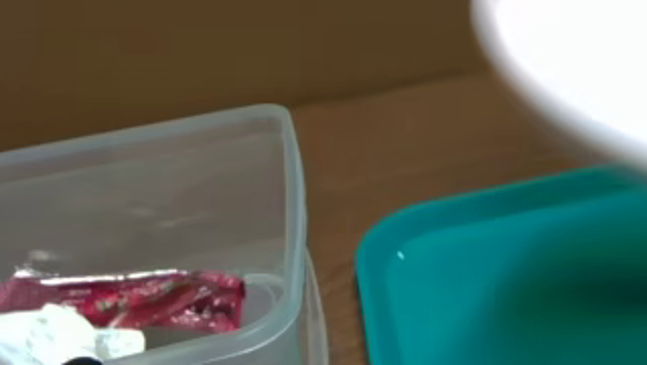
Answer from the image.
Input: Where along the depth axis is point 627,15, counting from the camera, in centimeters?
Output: 25.5 centimeters.
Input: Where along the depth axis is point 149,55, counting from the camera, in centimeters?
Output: 59.4 centimeters.
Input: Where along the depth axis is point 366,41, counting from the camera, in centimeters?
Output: 59.2 centimeters.
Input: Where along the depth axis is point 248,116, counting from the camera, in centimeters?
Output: 35.2 centimeters.
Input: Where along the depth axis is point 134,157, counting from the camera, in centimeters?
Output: 36.3 centimeters.
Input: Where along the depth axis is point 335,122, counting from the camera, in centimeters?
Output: 56.8 centimeters.
